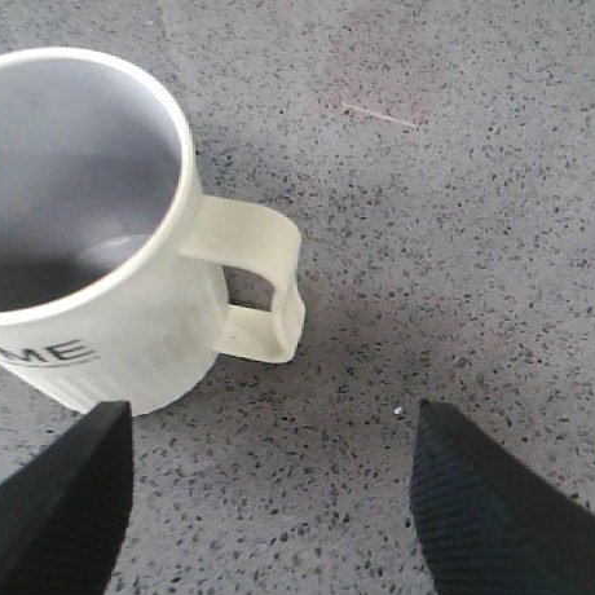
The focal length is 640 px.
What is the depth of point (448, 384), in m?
0.228
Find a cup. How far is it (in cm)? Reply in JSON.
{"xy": [39, 219], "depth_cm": 22.3}
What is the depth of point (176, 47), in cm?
30.8
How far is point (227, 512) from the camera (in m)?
0.214
